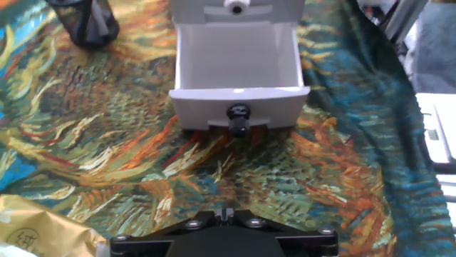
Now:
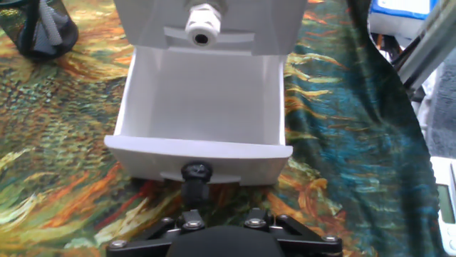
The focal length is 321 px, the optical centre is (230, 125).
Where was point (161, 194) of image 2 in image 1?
[207, 140]
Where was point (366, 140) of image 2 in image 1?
[365, 87]
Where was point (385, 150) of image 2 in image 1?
[380, 93]
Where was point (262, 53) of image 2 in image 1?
[278, 21]
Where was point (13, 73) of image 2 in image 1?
[73, 60]
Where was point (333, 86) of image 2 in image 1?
[333, 49]
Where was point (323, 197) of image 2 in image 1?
[334, 131]
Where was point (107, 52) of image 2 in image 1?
[145, 38]
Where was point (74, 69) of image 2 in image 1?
[121, 53]
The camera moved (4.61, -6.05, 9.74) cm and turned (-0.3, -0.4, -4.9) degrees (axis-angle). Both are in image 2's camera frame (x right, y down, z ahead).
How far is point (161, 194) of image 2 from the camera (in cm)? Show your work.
In image 1: (207, 140)
Lens distortion: small
Corrected for the turn = (207, 140) rotated by (0.3, 0.4, 4.9) degrees = (208, 136)
Shift in y = 136 - 194 = -58 px
Pixels from centre = 136 - 125 = 11 px
Depth = (focal length * move down - pixels from centre * move ahead) / shift = (321 * (-6.05) - 11 * 9.74) / (-58) = (-1942.05 - 107.14) / (-58) = -2049.19 / (-58) = 35.3 cm
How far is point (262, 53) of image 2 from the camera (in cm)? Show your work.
In image 1: (278, 21)
Lens distortion: small
Corrected for the turn = (278, 21) rotated by (0.3, 0.4, 4.9) degrees = (289, 24)
Shift in y = 24 - 53 = -29 px
Pixels from centre = 24 - 125 = -101 px
Depth = (focal length * move down - pixels from centre * move ahead) / shift = (321 * (-6.05) - (-101) * 9.74) / (-29) = (-1942.05 - (-983.74)) / (-29) = -958.31 / (-29) = 33.0 cm
